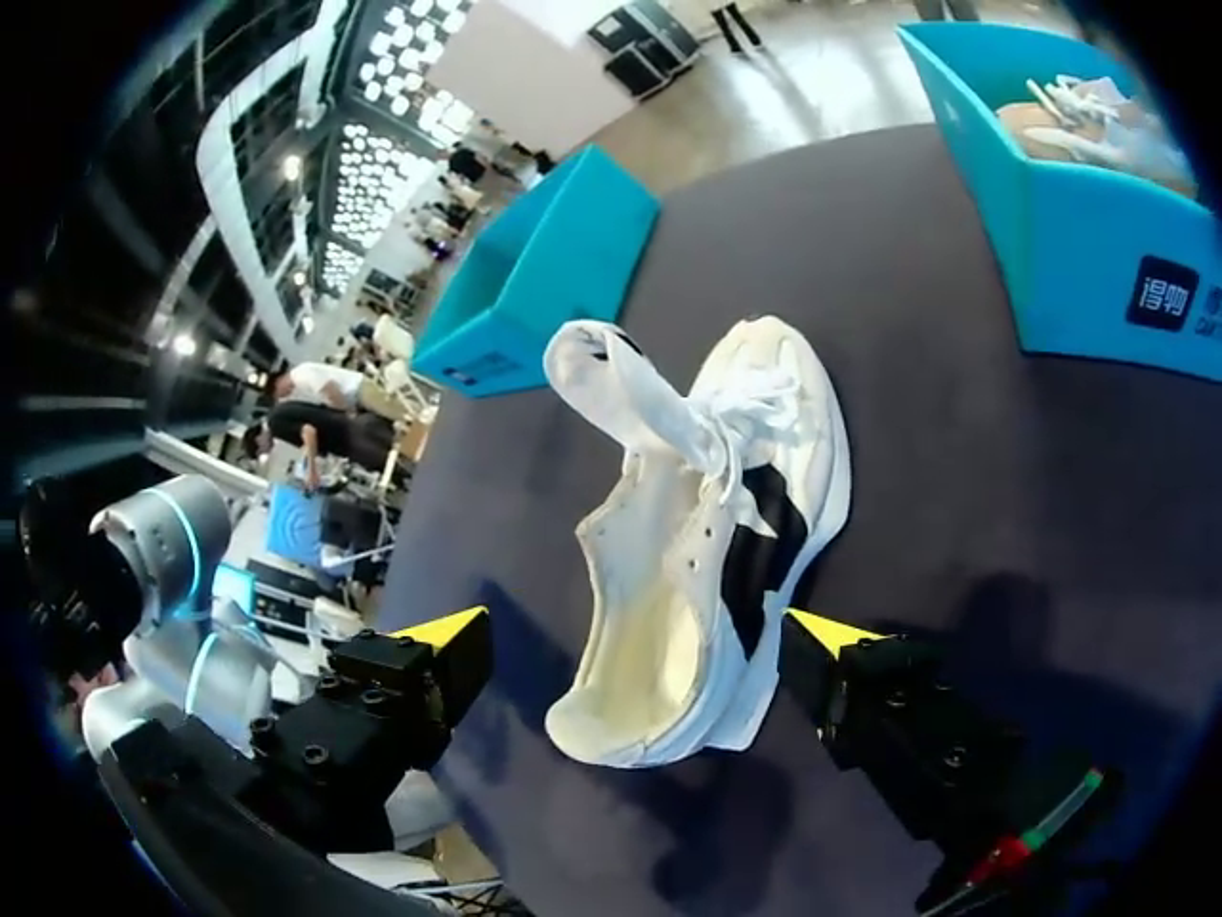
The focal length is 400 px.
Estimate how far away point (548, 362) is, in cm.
18.0
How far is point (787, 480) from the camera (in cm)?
20.2
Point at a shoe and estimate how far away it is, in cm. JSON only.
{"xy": [728, 501], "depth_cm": 17.5}
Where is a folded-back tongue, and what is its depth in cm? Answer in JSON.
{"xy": [596, 367], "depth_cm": 18.3}
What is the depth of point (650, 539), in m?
0.201
